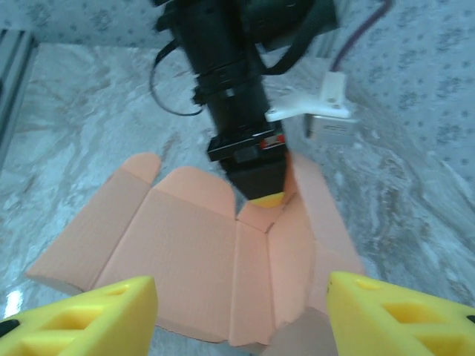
Q: Would a 8 centimeters advance of the TCP along its approach vector fall short of the paper box located at [241, 279]? (Y/N)
A: Y
